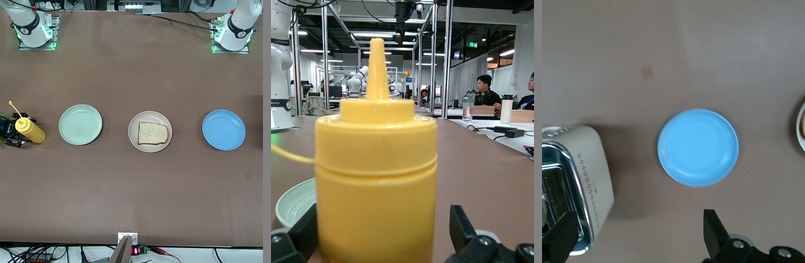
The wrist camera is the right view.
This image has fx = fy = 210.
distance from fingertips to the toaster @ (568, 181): 28.1 cm
